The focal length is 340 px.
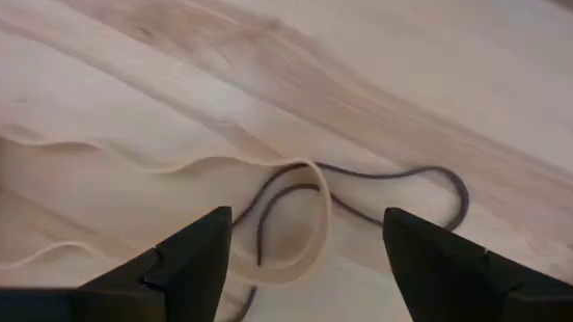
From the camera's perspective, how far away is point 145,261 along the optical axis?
67mm

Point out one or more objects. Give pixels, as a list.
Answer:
- wavy tan rubber band (141, 208)

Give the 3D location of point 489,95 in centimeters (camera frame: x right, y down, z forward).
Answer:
(8.4, -2.7, 14.1)

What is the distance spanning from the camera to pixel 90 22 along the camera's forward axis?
134 mm

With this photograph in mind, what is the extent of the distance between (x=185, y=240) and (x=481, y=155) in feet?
0.407

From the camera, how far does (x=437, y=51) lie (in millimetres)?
140

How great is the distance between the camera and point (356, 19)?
138 millimetres

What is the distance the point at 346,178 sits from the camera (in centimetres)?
14.0

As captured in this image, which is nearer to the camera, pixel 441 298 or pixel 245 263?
pixel 441 298

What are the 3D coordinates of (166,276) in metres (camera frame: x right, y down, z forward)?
(-0.022, 0.021, 0.061)

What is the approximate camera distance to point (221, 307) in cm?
13.9

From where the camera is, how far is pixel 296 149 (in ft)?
0.455

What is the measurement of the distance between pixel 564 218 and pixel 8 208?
231mm

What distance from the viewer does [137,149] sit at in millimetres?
136

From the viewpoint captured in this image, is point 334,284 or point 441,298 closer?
point 441,298

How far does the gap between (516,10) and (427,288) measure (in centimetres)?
12.5

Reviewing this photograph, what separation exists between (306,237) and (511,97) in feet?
0.337
